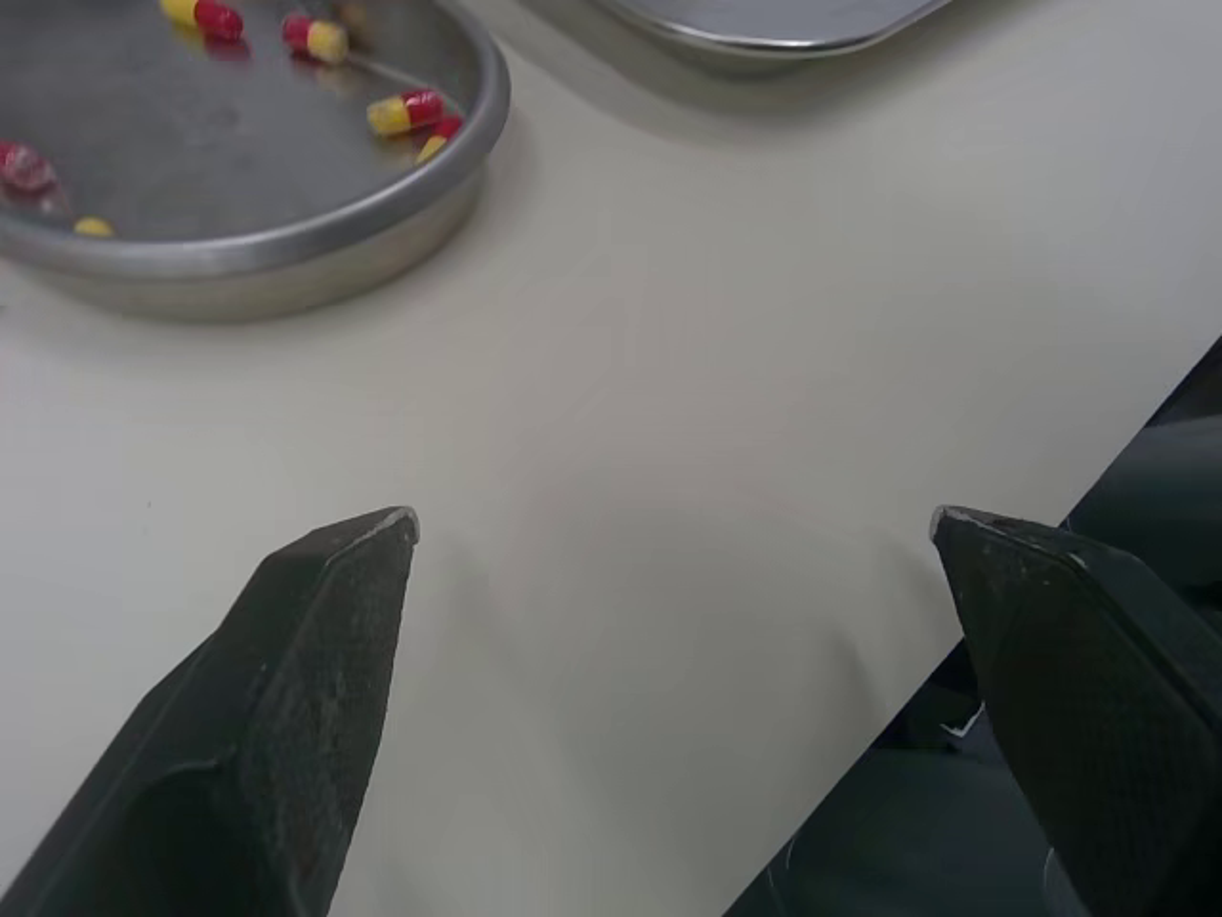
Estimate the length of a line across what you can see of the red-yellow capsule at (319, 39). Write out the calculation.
Real span ≈ 1.8 cm
Edge pixels: (283, 28), (348, 49)
Span in pixels = √((348 − 283)² + (49 − 28)²) = 68 px
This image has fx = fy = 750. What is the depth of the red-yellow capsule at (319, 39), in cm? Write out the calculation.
Depth = focal length × real span ÷ span in pixels = 750 × 1.8 ÷ 68 = 19.9 cm
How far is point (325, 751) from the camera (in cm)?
7.0
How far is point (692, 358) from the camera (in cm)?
15.7
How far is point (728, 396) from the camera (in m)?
0.153
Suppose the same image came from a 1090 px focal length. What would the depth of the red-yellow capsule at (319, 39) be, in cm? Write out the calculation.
Depth = focal length × real span ÷ span in pixels = 1090 × 1.8 ÷ 68 = 28.9 cm
